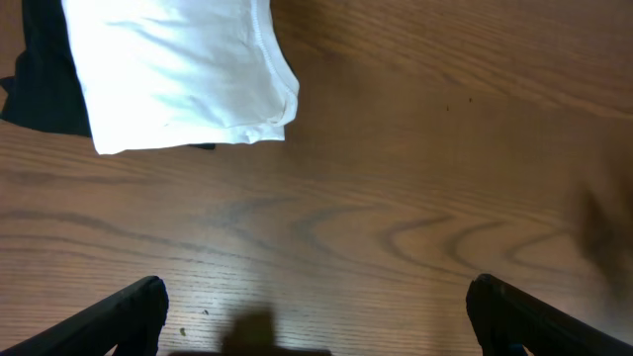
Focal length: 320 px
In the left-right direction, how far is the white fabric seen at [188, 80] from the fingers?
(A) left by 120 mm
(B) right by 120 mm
A
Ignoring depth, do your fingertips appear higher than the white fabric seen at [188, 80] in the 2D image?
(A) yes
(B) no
B
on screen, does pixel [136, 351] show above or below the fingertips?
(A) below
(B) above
A
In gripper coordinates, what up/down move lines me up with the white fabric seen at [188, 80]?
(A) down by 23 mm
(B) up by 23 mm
B
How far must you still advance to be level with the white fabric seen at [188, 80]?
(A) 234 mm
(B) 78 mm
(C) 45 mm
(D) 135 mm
A
